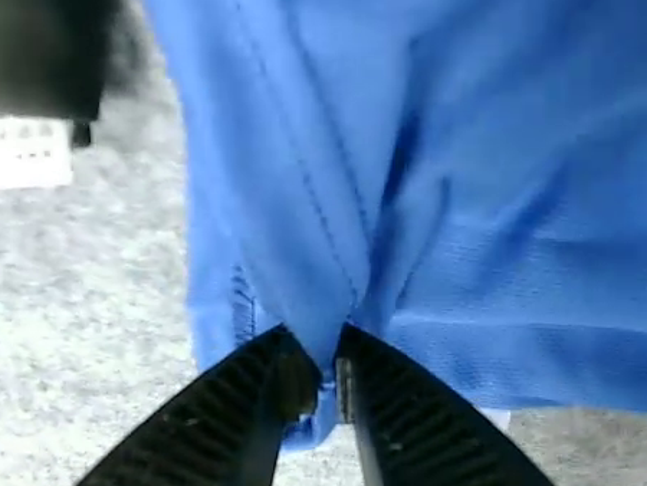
Query: Depth to the spot at pixel (x=299, y=329), please. Round it. Reply in plain English.
Result: The camera is separated from the spot at pixel (x=299, y=329) by 13 cm.
Query: Do you think the spot at pixel (x=524, y=283) or the spot at pixel (x=282, y=134) is closer to the camera? Reply in plain English.
Result: Weighing the spot at pixel (x=524, y=283) against the spot at pixel (x=282, y=134) for camera distance, the nearer is the spot at pixel (x=282, y=134).
Query: Seen from the camera, which is farther off, the spot at pixel (x=404, y=426) or the spot at pixel (x=564, y=374)? Reply in plain English.
Result: As for the spot at pixel (x=404, y=426) and the spot at pixel (x=564, y=374), the farther away is the spot at pixel (x=564, y=374).
Query: Quick one: depth of the spot at pixel (x=193, y=399)? Round it. Reply in plain English.
Result: The image puts the spot at pixel (x=193, y=399) at a depth of 10 cm.
Query: Find the distance between the spot at pixel (x=219, y=321) and the camera. Round it. Reply in plain English.
Result: Relative to the camera, the spot at pixel (x=219, y=321) sits at a depth of 16 cm.
